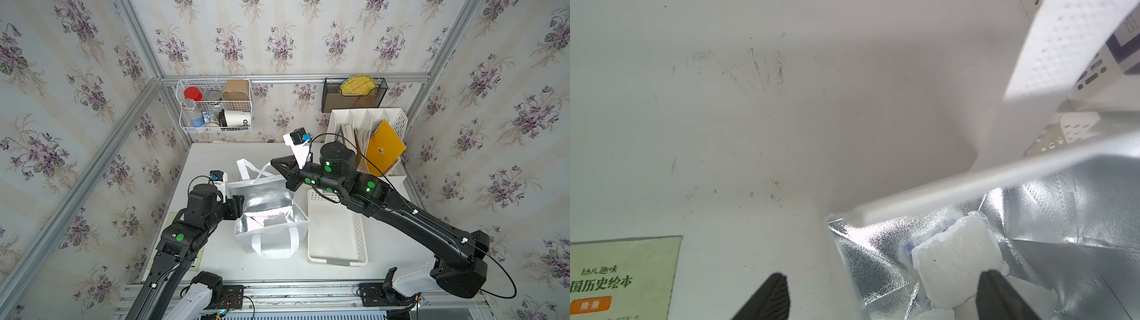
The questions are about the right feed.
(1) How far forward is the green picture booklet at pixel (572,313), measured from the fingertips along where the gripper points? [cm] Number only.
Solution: 9.2
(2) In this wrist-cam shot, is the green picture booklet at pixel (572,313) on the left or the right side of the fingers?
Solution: left
